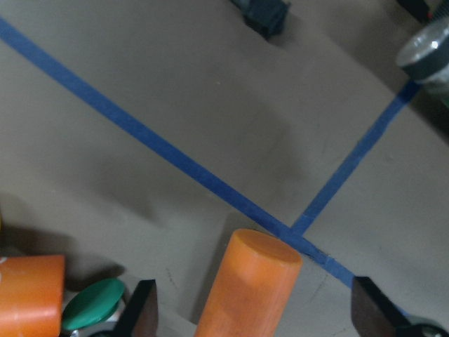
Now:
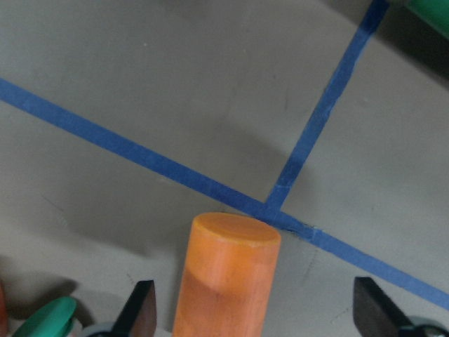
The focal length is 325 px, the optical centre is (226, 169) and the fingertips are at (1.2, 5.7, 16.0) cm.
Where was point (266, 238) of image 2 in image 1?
[291, 259]
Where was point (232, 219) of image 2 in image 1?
[263, 238]
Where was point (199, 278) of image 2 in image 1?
[232, 281]
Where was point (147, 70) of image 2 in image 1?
[215, 104]
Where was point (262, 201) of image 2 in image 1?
[289, 226]
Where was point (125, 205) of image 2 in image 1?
[176, 211]
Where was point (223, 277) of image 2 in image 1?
[252, 285]
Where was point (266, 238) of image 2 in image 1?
[292, 260]
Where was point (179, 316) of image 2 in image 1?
[209, 311]
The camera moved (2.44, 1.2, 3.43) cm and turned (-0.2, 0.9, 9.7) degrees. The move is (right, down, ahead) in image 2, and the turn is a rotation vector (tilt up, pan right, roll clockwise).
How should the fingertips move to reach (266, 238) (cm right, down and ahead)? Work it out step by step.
Same point in image 1: (291, 259)
Lens distortion: small
With the camera's turn undone = (291, 259) rotated by (0.2, -0.9, -9.7) degrees = (300, 246)
Shift in x = 300 - 266 = 34 px
Pixels from centre = 300 - 226 = 74 px
Depth = (focal length * move right - pixels from centre * move ahead) / shift = (325 * 2.44 - 74 * 3.43) / 34 = (793 - 253.82) / 34 = 539.18 / 34 = 15.9 cm
Right of the camera = (x - centre x) * depth / focal length = (266 - 226) * 15.9 / 325 = 2.0 cm
Down from the camera = (y - centre y) * depth / focal length = (238 - 169) * 15.9 / 325 = 3.4 cm
From the fingertips = (right, down, depth) - fingertips = (2.0, 3.4, 15.9) - (1.2, 5.7, 16.0) = (0.8, -2.3, -0.1) cm
Between the fingers? no
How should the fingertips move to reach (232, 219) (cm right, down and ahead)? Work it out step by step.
Same point in image 1: (263, 238)
Lens distortion: small
With the camera's turn undone = (263, 238) rotated by (0.2, -0.9, -9.7) degrees = (269, 230)
Shift in x = 269 - 232 = 37 px
Pixels from centre = 269 - 226 = 43 px
Depth = (focal length * move right - pixels from centre * move ahead) / shift = (325 * 2.44 - 43 * 3.43) / 37 = (793 - 147.49) / 37 = 645.51 / 37 = 17.4 cm
Right of the camera = (x - centre x) * depth / focal length = (232 - 226) * 17.4 / 325 = 0.3 cm
Down from the camera = (y - centre y) * depth / focal length = (219 - 169) * 17.4 / 325 = 2.7 cm
From the fingertips = (right, down, depth) - fingertips = (0.3, 2.7, 17.4) - (1.2, 5.7, 16.0) = (-0.9, -3.0, 1.4) cm
Between the fingers? no
